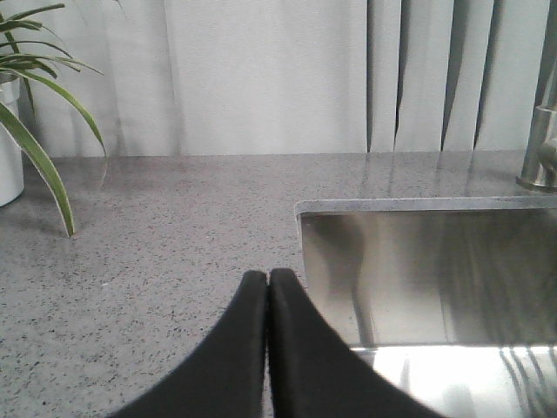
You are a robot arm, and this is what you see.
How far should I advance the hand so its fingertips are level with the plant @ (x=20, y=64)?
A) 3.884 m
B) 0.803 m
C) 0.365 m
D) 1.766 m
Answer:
C
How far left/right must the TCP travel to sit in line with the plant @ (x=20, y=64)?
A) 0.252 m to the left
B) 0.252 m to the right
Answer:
A
